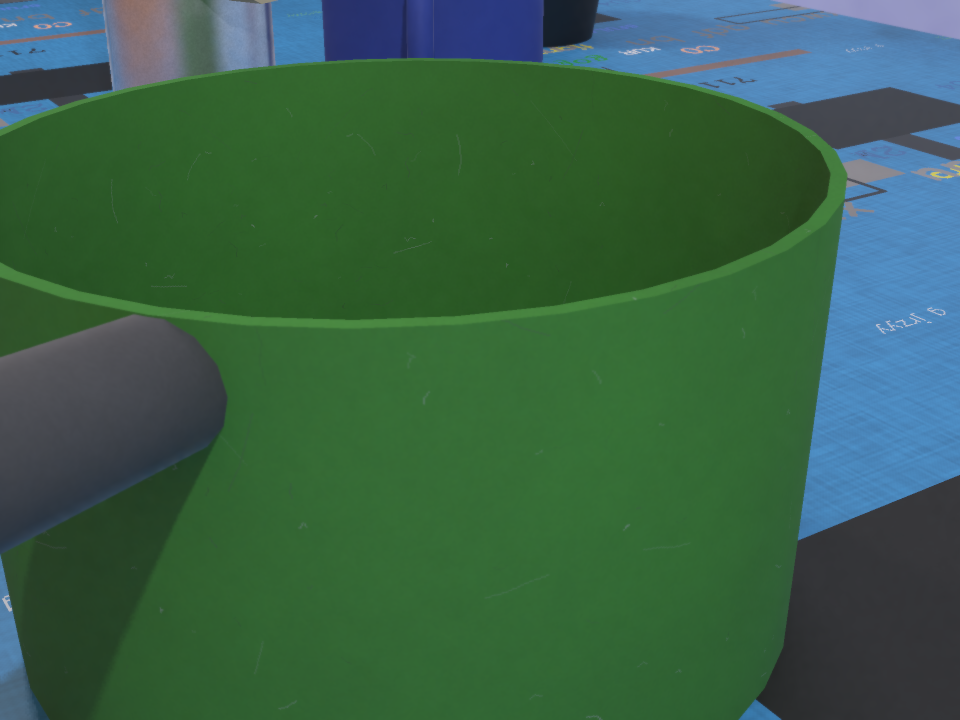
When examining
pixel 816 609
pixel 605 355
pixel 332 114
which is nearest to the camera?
pixel 605 355

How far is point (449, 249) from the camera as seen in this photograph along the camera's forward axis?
14.01 inches

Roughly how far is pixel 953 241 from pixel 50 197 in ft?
1.084

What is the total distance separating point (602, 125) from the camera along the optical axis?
12.95 inches

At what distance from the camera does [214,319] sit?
0.189m

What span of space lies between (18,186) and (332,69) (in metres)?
0.086

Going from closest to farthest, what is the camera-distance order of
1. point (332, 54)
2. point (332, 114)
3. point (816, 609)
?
point (816, 609), point (332, 114), point (332, 54)

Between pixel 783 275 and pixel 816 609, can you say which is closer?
pixel 783 275

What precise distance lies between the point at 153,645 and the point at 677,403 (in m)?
0.093

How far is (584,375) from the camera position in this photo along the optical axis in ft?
0.642

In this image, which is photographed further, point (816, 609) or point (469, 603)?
point (816, 609)

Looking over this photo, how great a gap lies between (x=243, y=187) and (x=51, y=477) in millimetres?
189

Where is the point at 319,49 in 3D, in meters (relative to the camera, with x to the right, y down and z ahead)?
(-0.095, -0.183, 0.803)

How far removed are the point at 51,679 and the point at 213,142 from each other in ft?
0.453

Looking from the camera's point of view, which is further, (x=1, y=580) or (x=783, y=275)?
(x=1, y=580)

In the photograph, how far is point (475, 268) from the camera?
35.7 cm

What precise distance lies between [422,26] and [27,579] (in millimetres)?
303

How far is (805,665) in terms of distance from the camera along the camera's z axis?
27.0 centimetres

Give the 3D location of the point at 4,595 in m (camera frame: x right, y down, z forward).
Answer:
(-0.103, 0.051, 0.295)

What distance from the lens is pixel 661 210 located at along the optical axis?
1.066 ft

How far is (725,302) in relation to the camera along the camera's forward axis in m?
0.205

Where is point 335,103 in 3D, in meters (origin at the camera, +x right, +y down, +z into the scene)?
(-0.036, -0.064, 0.339)

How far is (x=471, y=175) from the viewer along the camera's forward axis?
347mm
